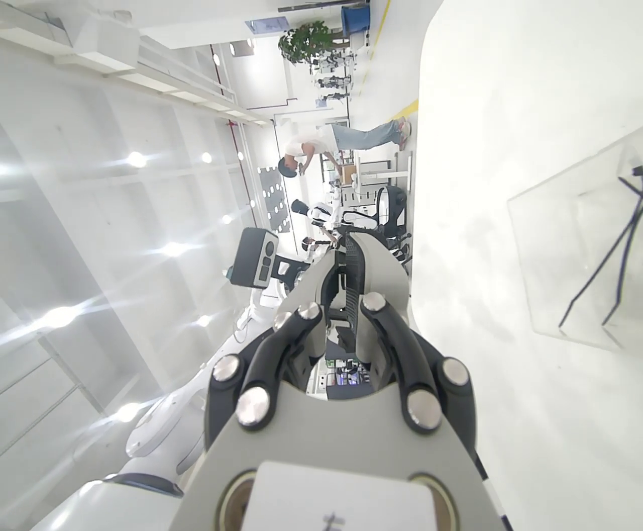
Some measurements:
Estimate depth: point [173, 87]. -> Maybe 3.77 m.
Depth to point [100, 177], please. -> Roughly 3.09 m.
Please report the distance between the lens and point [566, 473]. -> Maybe 0.17 m.
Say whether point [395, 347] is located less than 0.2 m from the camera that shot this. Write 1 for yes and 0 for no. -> 1
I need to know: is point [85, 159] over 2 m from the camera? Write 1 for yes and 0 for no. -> 1
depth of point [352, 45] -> Point [352, 45] sits about 4.46 m away.
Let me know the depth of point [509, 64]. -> Depth: 0.20 m.
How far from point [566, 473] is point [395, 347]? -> The distance is about 0.23 m.
